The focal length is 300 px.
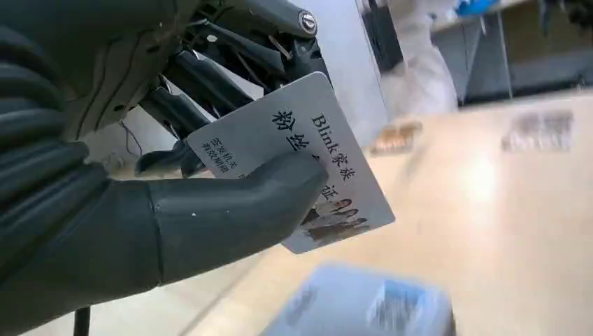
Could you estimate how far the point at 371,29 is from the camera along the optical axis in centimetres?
29.5

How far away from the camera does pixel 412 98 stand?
2.400 ft

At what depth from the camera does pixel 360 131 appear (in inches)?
16.66

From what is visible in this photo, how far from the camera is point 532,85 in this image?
2.209 metres

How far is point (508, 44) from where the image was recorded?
2.150 metres

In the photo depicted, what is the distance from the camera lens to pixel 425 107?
72.5cm

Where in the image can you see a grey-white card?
(315, 105)
